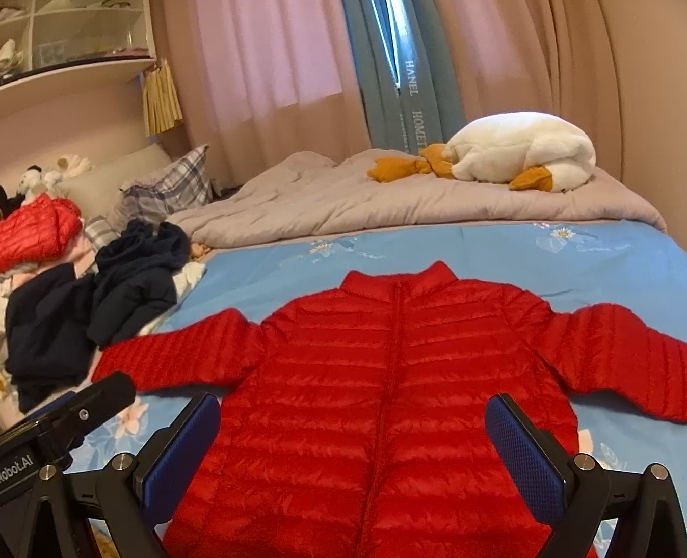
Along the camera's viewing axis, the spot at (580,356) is 26.7 cm out.
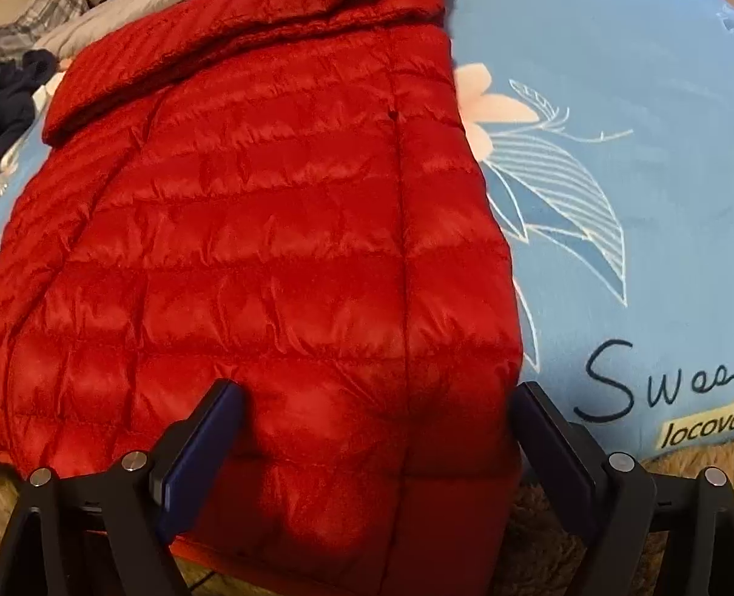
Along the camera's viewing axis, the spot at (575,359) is 10.6 cm out.
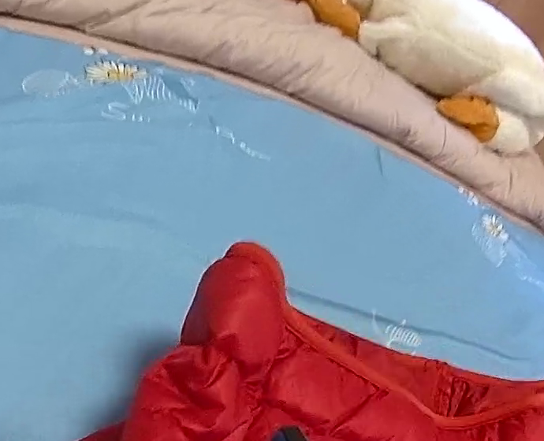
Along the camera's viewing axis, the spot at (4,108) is 37.3 cm out.
